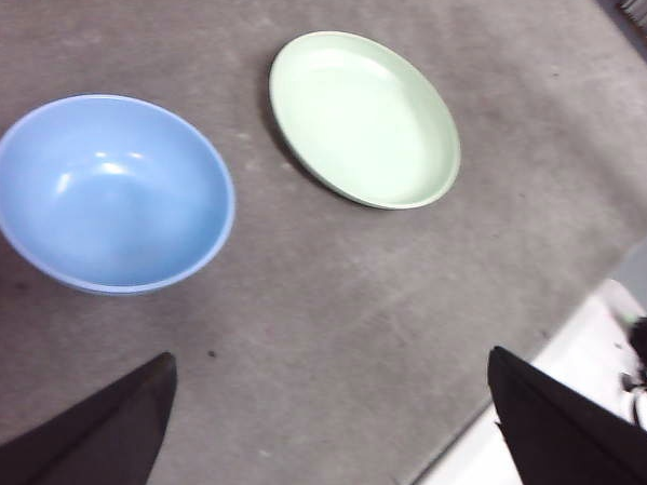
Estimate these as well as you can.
Need depth of the bowl located at 111,192 from the camera. (Unit: centimeters) Roughly is fine. Just the number.
34
Quick one: depth of the plate located at 364,118? (Unit: centimeters) Roughly is fine. Just the number.
49
For pixel 100,325 and pixel 297,326, which is farther from the camera?
pixel 297,326
Where along the depth axis is pixel 621,307, counting from the camera? (Unit: centimeters) Roughly is fine. Just the number.
54
From the bowl located at 111,192, how far is pixel 113,97? (Unit: centimeters) Roughly is fine. Just the number.
6
Is pixel 113,97 more in the foreground than pixel 593,46?
Yes.
Camera-to-pixel 100,258 range? (Unit: centimeters) Roughly is fine. Just the number.
32
Estimate how far from the lens pixel 15,151 is. (Unit: centimeters) Roughly is fine. Just the number.
29
